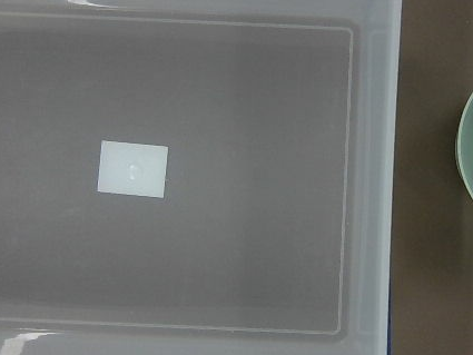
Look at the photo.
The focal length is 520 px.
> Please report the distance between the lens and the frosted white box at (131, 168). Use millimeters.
Approximately 349 millimeters
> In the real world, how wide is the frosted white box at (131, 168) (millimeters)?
Approximately 45 millimeters
